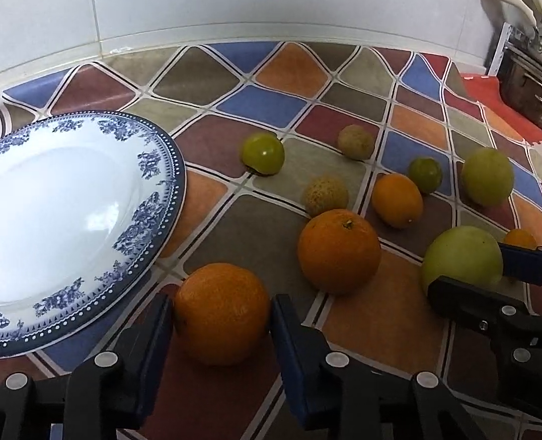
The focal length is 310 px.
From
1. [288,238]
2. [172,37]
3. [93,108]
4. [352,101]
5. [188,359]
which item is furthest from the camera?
[352,101]

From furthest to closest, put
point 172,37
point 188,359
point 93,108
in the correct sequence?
point 172,37 > point 93,108 > point 188,359

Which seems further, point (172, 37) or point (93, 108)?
point (172, 37)

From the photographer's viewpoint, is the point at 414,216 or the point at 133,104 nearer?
the point at 414,216

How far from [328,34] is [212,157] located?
0.843 ft

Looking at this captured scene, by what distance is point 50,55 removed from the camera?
220 mm

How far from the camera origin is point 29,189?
0.169 m

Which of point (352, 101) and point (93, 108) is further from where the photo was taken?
point (352, 101)

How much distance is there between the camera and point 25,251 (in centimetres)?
13.7

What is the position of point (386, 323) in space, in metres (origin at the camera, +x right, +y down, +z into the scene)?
(0.060, 0.051, 0.144)

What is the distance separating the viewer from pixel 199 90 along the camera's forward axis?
0.281 metres

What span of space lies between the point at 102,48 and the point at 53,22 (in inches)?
2.46

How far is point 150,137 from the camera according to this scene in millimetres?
204

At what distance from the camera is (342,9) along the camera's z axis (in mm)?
322

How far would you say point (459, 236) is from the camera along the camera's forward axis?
13.8 cm

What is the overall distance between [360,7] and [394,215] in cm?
31.7

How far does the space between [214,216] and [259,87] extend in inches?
7.36

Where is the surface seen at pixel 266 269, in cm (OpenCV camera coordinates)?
(-0.2, 2.5, 15.7)

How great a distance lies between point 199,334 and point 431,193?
0.665ft

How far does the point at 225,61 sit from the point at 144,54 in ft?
0.269

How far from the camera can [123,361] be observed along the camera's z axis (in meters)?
0.069

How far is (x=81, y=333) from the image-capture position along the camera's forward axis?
0.382 feet

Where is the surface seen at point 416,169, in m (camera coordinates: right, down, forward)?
(0.108, -0.036, 0.208)
